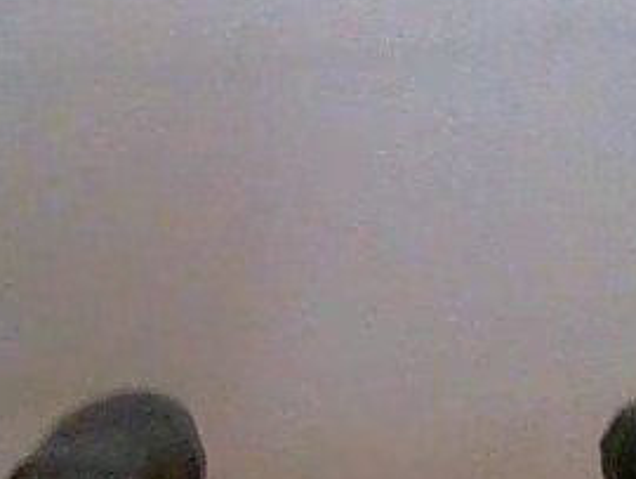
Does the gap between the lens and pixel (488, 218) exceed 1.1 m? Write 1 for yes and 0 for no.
0
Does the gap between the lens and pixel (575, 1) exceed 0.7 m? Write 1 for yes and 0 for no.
0
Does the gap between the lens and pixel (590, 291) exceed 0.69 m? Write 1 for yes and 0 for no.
0
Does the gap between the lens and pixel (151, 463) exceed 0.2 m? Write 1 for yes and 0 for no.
0
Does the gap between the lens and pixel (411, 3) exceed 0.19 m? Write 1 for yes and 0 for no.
1
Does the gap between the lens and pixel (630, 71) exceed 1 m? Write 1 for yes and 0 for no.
0
